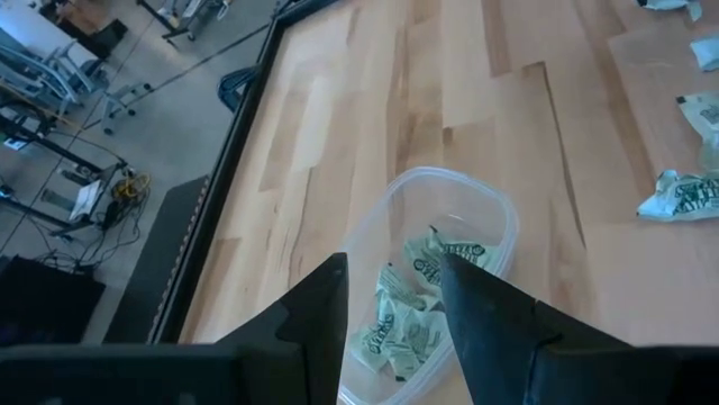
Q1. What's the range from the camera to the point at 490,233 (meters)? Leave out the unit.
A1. 0.247

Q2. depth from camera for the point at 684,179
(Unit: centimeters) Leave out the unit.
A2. 19.0

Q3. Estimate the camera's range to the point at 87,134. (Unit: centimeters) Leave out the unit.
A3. 342.7

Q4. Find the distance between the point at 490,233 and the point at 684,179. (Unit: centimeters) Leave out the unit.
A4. 10.6

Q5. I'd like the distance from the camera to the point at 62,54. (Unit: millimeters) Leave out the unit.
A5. 3448

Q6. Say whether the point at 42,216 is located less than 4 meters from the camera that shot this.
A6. Yes.

